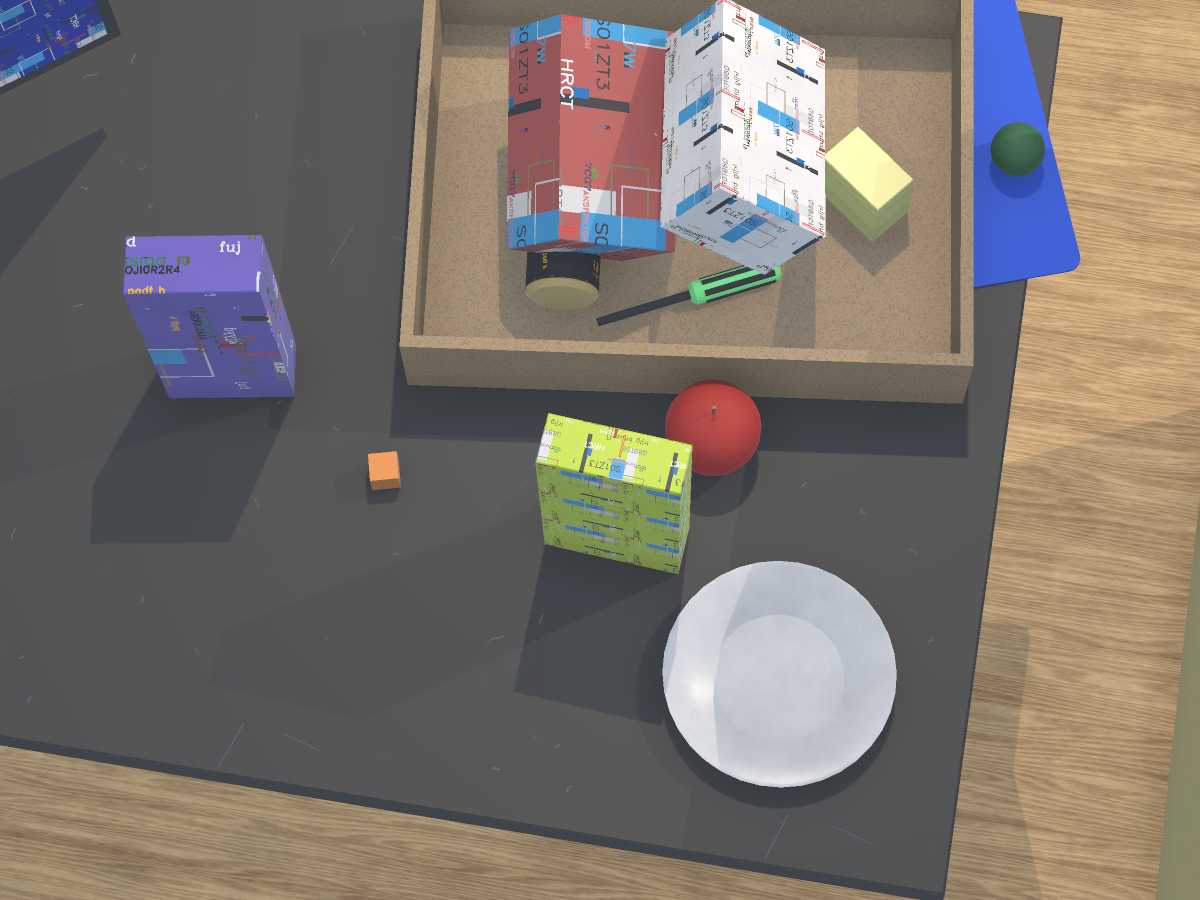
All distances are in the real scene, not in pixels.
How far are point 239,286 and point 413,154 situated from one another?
0.220 metres

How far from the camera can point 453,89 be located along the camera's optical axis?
85.61 inches

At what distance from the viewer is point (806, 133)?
2.027 meters

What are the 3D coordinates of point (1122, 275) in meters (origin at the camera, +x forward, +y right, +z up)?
(2.937, 0.529, 0.177)

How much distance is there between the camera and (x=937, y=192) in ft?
7.019

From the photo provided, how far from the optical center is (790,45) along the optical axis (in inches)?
80.79

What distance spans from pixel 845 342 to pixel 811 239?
12.5 cm

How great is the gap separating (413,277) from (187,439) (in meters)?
0.206

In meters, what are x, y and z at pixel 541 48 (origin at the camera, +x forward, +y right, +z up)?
(2.037, -0.041, 0.282)

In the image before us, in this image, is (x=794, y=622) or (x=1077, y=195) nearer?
(x=794, y=622)

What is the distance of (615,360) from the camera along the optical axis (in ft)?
6.679

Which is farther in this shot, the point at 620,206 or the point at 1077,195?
the point at 1077,195

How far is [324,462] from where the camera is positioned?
2.082m

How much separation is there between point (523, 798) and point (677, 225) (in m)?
0.408

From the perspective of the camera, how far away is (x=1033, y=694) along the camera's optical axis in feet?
9.161

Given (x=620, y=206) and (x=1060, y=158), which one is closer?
(x=620, y=206)

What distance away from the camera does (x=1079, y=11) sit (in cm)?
303.8
